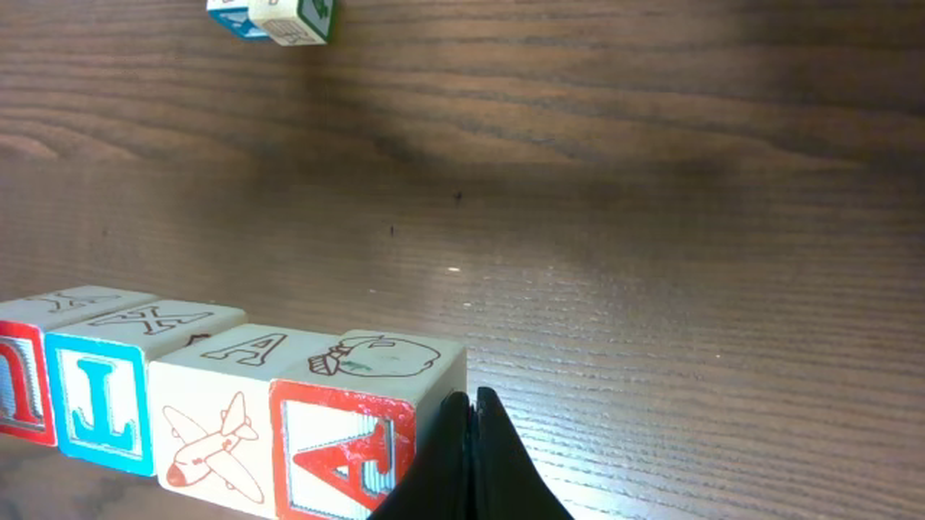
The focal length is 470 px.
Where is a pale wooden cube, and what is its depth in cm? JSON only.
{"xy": [357, 396], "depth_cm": 7.9}
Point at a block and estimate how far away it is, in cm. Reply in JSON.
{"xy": [33, 315], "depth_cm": 11.2}
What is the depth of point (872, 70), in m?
0.18
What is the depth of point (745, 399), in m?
0.18
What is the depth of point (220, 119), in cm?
27.3
